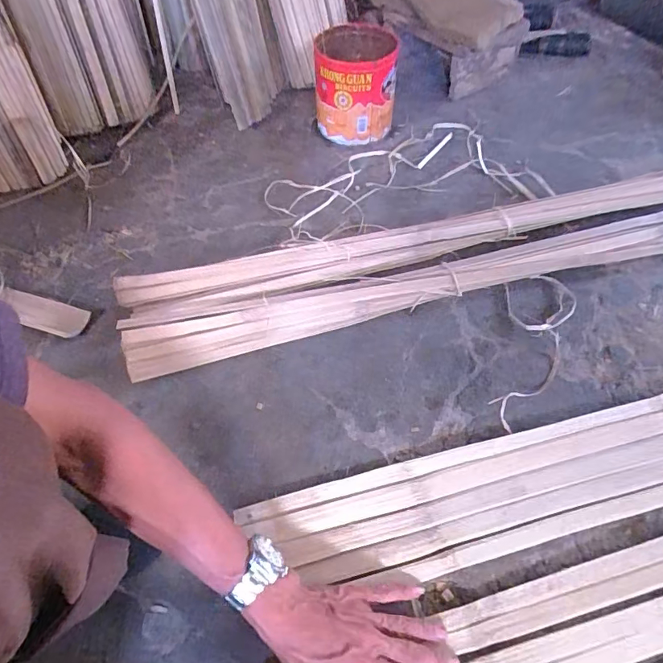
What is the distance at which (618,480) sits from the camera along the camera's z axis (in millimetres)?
518

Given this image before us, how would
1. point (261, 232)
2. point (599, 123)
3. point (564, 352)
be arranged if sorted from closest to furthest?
point (564, 352) → point (261, 232) → point (599, 123)

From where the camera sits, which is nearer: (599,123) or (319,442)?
(319,442)

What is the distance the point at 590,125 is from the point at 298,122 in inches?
23.51

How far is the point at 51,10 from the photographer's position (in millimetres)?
810

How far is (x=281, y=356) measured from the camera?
622 millimetres

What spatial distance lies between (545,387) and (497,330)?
0.328 feet

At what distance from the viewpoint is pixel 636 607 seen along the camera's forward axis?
44.9 cm

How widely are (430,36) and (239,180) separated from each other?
527mm

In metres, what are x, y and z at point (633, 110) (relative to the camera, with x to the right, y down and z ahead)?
(0.611, -0.447, 0.913)

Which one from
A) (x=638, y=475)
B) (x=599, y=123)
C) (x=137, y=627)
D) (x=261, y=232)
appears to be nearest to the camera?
(x=137, y=627)

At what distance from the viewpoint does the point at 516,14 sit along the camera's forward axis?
3.088ft

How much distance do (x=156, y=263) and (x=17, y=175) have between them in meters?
0.349

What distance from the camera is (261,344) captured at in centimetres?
62.3

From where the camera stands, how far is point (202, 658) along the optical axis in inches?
17.29

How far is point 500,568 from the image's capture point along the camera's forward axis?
1.578 ft

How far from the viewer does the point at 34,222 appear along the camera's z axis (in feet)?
2.497

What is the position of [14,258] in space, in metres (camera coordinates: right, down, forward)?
(-0.512, -0.118, 0.730)

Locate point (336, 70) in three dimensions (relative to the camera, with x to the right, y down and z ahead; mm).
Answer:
(9, -457, 791)

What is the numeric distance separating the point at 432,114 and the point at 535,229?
455 millimetres

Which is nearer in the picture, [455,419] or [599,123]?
[455,419]

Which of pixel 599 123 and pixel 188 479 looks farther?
pixel 599 123

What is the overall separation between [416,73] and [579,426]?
2.990 ft
